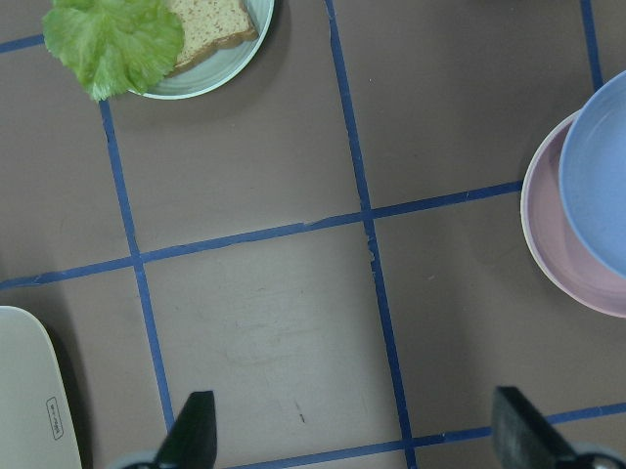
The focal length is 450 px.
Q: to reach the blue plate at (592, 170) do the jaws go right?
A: yep
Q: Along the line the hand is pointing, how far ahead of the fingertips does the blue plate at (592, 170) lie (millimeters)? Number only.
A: 288
